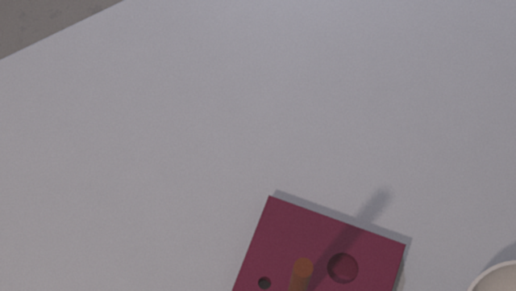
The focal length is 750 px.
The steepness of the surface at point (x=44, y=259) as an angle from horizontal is 0°.
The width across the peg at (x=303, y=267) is 7 mm.
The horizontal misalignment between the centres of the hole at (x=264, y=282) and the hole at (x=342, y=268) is 36 mm.
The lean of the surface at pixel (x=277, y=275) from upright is 90°.
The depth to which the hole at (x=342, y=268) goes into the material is 5 mm.
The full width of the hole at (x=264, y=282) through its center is 6 mm.
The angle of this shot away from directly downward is 22°.
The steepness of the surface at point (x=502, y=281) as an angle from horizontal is 60°.
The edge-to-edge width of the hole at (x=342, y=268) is 14 mm.
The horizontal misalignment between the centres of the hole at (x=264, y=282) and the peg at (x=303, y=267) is 15 mm.
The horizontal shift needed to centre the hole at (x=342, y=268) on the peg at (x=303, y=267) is 27 mm.
